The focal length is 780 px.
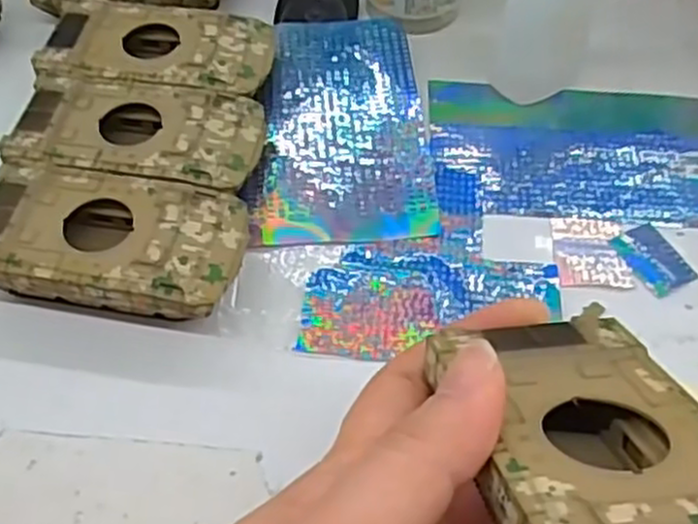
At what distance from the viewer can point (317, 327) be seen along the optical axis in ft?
0.915

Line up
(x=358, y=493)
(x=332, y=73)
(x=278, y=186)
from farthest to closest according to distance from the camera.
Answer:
(x=332, y=73), (x=278, y=186), (x=358, y=493)

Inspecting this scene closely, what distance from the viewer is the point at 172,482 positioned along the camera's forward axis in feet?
0.800

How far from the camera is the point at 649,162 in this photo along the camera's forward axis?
329 mm

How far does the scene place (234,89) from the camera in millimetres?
321

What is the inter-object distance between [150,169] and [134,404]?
0.289 feet

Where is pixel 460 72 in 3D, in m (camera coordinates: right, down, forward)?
(0.051, -0.087, 0.361)

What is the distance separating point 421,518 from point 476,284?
0.507ft

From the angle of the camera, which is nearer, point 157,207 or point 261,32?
point 157,207

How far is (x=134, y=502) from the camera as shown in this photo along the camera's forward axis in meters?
0.241

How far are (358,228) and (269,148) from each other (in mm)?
53

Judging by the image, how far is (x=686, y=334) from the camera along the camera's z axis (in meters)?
0.279

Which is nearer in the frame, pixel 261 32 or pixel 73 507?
pixel 73 507

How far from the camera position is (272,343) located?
0.900 ft

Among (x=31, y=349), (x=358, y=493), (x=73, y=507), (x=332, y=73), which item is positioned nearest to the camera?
(x=358, y=493)

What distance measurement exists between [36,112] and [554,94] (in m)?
0.221

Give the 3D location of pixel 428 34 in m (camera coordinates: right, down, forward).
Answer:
(0.038, -0.110, 0.377)

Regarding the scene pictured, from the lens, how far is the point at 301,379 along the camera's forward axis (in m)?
0.266

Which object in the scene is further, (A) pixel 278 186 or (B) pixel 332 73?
(B) pixel 332 73

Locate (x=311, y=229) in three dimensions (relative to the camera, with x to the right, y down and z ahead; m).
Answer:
(-0.015, -0.013, 0.304)

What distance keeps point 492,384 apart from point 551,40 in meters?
0.227

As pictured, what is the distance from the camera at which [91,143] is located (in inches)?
11.84

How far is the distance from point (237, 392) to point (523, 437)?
12.8cm
